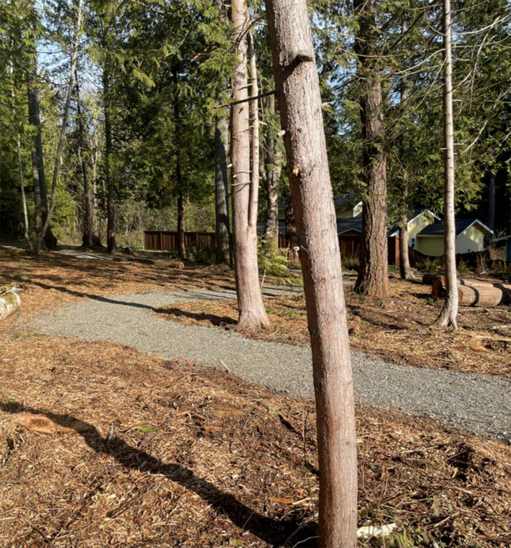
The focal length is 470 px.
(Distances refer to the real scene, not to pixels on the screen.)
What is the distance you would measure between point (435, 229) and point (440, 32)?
24087 millimetres

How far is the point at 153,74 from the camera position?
9305 millimetres

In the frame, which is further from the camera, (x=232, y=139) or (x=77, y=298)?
(x=77, y=298)

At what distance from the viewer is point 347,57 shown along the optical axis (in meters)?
8.66

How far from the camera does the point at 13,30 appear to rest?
11.8m

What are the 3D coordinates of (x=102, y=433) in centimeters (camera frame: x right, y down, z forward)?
(-119, 123, 364)

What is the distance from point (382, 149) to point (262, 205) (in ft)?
65.4

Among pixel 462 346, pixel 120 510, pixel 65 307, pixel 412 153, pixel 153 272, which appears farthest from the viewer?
pixel 153 272

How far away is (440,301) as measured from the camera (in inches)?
423

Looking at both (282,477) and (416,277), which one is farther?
(416,277)

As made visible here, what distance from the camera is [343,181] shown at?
10992mm

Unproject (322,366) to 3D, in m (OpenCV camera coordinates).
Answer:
(0.32, 0.43, 2.21)

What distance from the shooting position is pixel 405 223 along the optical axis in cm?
1541

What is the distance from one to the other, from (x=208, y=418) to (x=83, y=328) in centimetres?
463

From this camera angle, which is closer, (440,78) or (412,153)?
(440,78)

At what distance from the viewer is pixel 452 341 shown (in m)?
6.95

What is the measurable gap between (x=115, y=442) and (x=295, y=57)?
2885 millimetres

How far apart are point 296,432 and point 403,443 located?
808mm

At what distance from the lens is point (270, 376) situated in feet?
17.7

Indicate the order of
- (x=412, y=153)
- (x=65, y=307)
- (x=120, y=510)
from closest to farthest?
(x=120, y=510) → (x=65, y=307) → (x=412, y=153)

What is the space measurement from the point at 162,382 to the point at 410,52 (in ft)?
23.1

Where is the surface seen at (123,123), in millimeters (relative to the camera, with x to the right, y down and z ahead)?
(-5744, -6589, 20531)

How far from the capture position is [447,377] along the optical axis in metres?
5.41
